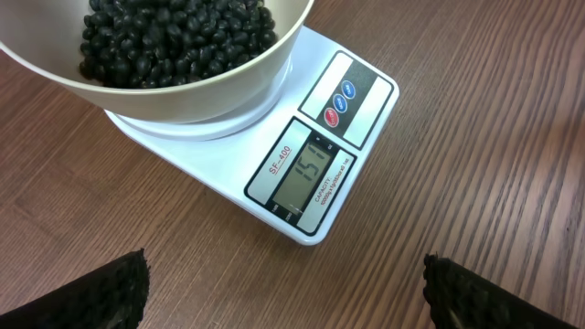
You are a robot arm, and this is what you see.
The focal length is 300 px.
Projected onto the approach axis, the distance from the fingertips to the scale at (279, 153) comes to 120 millimetres.
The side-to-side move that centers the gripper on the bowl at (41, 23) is 143 millimetres to the left.
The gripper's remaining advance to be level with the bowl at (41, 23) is 115 millimetres.
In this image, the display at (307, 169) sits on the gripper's right.
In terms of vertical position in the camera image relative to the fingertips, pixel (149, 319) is further down.
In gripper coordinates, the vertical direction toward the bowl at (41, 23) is up.
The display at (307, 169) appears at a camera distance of 209 millimetres.
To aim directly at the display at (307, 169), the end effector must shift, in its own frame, down.
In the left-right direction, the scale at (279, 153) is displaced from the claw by 10 millimetres to the left.
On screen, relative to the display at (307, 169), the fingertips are lower.
